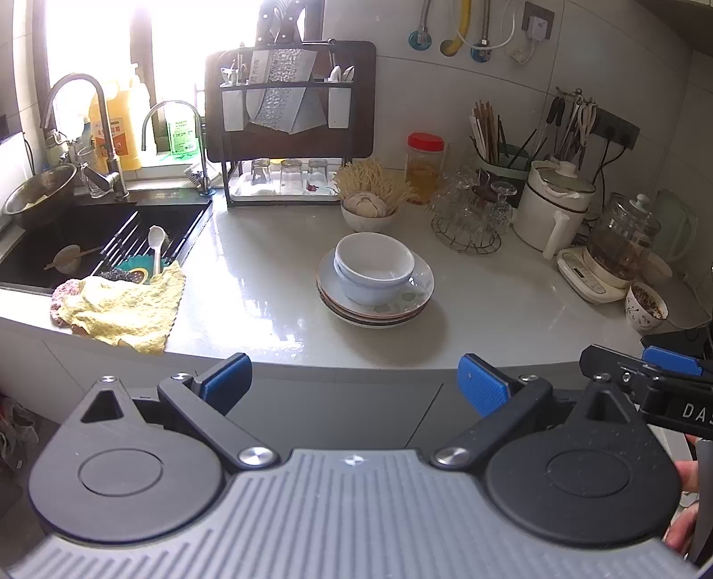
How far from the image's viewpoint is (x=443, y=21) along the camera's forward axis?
598mm

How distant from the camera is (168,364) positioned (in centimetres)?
44.7

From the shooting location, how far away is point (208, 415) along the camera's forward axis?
0.241 feet

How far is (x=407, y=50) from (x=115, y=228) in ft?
3.049

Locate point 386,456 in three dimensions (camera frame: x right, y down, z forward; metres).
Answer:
(0.006, 0.035, 0.060)

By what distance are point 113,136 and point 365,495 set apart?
1.074 m

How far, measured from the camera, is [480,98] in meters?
0.732

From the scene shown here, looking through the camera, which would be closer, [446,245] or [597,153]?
[446,245]

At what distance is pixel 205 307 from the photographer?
509mm

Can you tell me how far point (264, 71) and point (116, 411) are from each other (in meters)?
0.672

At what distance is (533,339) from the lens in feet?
1.686

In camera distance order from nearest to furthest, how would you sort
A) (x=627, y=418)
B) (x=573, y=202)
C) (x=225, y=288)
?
(x=627, y=418)
(x=225, y=288)
(x=573, y=202)

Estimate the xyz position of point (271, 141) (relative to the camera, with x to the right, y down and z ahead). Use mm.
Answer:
(-198, -323, 719)

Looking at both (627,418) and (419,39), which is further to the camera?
(419,39)

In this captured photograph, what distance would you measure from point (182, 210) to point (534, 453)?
879 millimetres

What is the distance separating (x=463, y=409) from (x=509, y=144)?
69.0 cm

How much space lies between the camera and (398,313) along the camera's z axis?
47.7cm

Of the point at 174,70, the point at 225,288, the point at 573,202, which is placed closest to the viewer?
the point at 225,288

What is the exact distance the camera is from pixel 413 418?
0.609 m

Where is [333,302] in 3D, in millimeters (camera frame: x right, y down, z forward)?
(-33, 33, 488)

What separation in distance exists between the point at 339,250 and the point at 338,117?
32.5 cm

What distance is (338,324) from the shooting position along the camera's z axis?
511 mm

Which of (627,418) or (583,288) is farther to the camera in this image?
(583,288)
